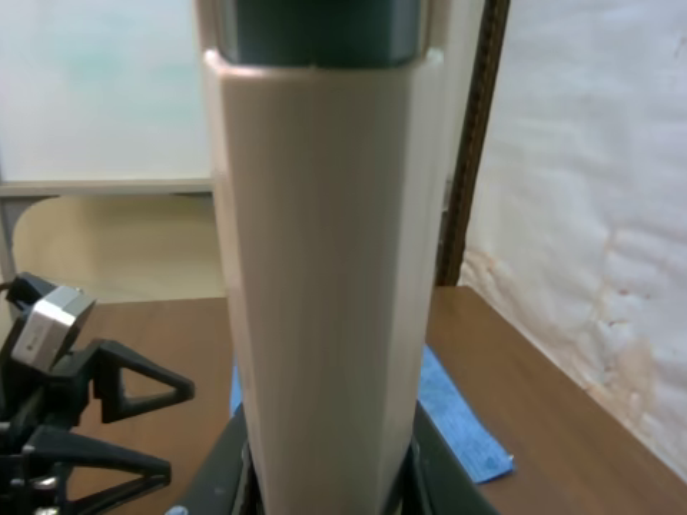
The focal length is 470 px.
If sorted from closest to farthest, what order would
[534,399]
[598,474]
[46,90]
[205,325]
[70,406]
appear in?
[70,406]
[598,474]
[534,399]
[205,325]
[46,90]

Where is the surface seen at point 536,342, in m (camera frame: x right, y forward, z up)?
(0.318, 0.786, -0.141)

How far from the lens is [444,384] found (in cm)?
66.6

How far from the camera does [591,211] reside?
667 millimetres

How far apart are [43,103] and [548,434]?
134.3 centimetres

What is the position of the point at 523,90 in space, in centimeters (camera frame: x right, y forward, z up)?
(30.8, 81.8, 28.7)

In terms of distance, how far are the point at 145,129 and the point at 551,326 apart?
112.1cm

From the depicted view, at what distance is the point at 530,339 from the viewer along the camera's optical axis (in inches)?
31.45

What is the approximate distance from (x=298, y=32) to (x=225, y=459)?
59 millimetres

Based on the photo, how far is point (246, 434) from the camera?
81 mm

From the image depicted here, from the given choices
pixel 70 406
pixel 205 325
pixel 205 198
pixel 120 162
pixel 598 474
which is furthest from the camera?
pixel 205 198

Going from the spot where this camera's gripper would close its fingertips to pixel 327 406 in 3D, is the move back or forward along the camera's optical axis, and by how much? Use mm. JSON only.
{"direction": "back", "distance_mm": 37}

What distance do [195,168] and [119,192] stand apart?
221 millimetres

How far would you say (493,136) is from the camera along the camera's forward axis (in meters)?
0.912

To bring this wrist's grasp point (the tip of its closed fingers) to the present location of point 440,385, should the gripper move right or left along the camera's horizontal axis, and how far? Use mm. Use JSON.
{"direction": "right", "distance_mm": 139}

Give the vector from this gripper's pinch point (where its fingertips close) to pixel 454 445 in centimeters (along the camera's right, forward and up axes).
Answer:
(13.4, 45.8, -19.2)

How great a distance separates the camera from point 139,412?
37.5cm

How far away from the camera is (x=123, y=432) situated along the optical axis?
0.555 m

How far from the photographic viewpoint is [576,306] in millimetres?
693

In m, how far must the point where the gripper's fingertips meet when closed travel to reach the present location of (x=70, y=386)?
0.290

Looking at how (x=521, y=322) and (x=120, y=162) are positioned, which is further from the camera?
(x=120, y=162)

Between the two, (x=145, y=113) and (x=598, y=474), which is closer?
(x=598, y=474)

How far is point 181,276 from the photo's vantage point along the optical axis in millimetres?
1477

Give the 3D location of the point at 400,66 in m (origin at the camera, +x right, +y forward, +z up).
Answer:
(0.005, 0.046, 0.018)

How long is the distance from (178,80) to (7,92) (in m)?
0.421

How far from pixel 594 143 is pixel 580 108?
63 mm
